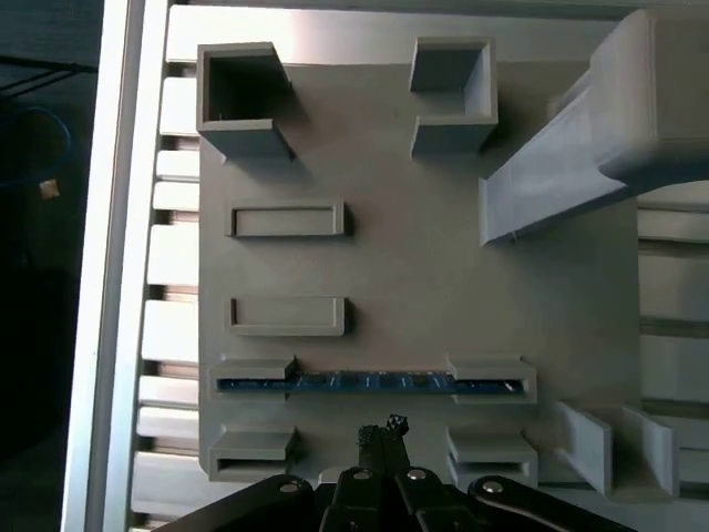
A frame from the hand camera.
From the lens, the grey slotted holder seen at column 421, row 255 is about 21.4 centimeters away.
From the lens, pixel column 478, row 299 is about 21.3 centimeters away.
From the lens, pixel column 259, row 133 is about 18.6 centimeters away.
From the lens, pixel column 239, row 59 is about 18.7 centimeters away.
